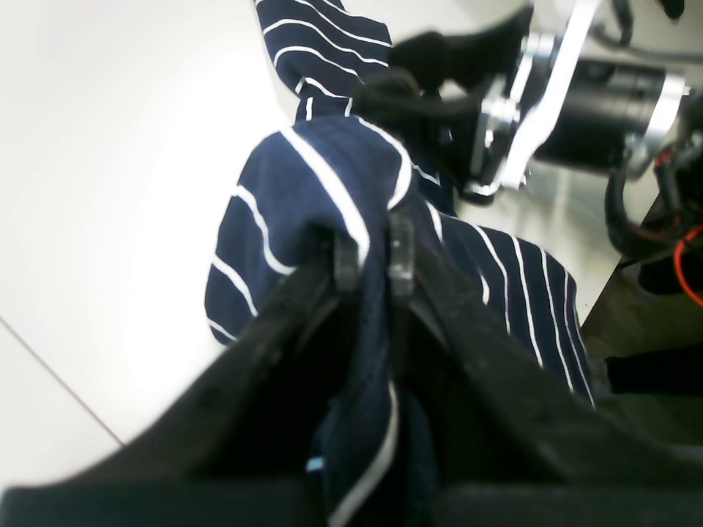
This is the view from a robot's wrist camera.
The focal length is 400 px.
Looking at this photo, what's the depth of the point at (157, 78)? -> 26.1cm.
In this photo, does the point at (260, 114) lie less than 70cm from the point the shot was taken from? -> Yes.
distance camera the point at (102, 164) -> 23.5cm.
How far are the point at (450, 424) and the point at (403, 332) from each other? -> 2.2cm.
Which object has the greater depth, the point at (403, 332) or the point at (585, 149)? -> The point at (585, 149).
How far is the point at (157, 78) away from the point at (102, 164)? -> 6.8cm.
